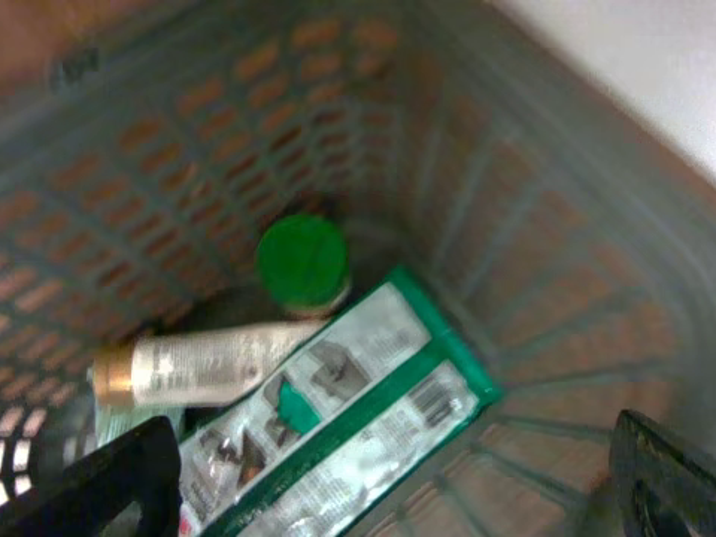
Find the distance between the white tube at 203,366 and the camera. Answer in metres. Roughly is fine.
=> around 0.36 m
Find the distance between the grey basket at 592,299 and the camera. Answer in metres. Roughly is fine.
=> around 0.25 m
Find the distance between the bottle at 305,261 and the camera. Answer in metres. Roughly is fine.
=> around 0.36 m
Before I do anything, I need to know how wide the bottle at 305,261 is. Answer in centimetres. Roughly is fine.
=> around 7 cm
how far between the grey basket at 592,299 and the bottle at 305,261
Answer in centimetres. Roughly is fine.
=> around 21 cm
